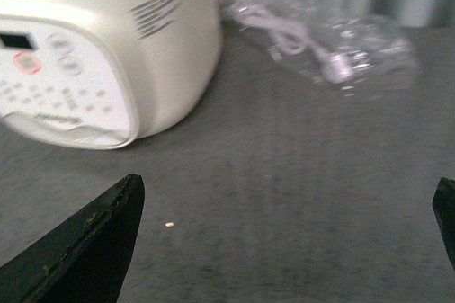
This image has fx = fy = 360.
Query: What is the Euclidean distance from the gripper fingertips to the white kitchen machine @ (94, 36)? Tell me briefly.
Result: My estimate: 20.1 cm.
